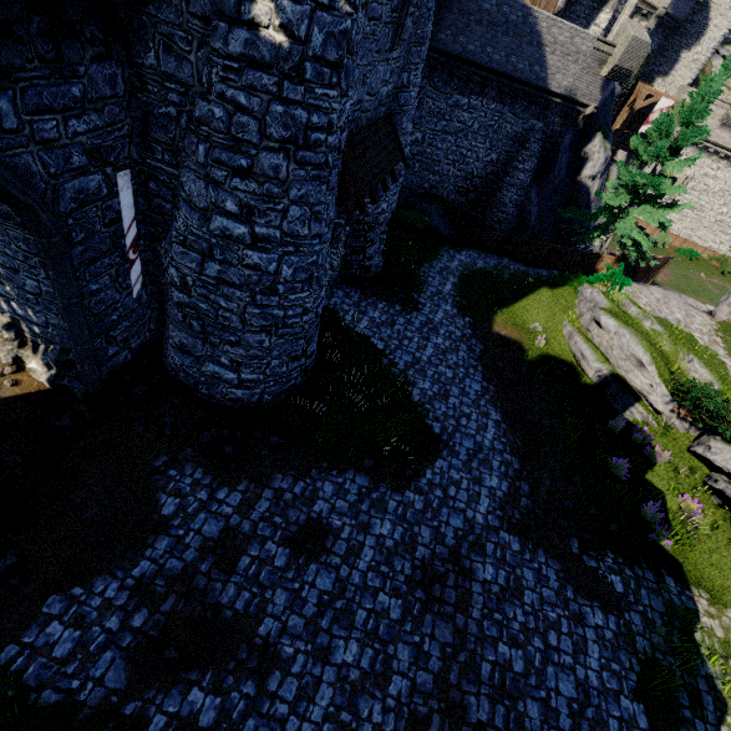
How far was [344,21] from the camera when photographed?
6.56m

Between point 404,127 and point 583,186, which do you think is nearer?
point 404,127

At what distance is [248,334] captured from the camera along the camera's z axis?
32.7ft

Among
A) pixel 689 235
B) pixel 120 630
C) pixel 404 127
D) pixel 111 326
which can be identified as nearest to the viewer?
pixel 120 630

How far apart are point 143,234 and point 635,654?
15.4 metres

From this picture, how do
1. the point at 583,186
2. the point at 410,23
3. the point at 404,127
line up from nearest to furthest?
1. the point at 410,23
2. the point at 404,127
3. the point at 583,186

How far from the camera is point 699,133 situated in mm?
18716

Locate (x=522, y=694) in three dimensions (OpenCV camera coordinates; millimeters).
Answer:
(3220, 6735, 8147)

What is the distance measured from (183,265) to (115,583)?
6759 mm

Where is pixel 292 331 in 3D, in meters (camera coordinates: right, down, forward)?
(-1.90, -0.87, 10.36)

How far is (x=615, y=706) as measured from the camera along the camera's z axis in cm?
840

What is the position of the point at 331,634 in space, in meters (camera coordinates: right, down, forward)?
(-0.69, 5.53, 8.19)

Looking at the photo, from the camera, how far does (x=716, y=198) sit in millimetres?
35890

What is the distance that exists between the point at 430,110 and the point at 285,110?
17.0 m

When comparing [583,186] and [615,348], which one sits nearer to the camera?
[615,348]

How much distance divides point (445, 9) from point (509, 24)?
3.28 metres

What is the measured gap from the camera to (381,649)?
819cm

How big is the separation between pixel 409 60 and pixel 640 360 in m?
13.5

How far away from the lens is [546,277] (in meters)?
21.5

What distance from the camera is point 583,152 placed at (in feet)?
80.0

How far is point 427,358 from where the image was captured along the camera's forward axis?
1521cm

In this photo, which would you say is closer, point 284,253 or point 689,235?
point 284,253

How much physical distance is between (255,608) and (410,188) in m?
22.6
